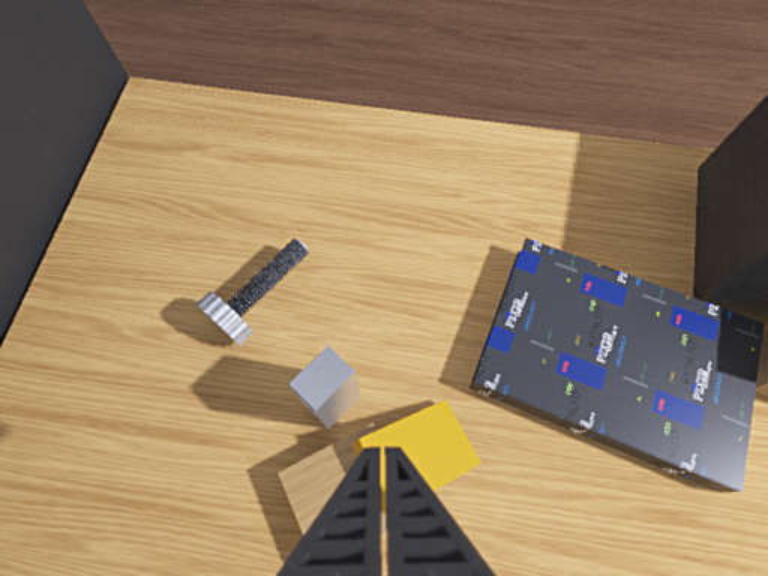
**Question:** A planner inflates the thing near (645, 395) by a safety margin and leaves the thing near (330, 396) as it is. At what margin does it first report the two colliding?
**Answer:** 87 millimeters

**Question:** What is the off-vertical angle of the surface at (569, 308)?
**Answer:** 90 deg

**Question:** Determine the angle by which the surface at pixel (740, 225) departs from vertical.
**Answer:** 0 deg

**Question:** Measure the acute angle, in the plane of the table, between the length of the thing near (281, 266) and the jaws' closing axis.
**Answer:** 48 deg

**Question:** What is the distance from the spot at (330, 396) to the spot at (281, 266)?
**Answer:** 138 millimeters

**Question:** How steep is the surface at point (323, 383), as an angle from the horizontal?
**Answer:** 0 deg

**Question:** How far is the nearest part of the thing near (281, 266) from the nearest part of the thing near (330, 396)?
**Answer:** 69 millimeters

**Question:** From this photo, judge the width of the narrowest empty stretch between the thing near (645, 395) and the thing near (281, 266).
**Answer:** 164 millimeters

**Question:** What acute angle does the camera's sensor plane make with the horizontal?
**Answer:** 23 deg

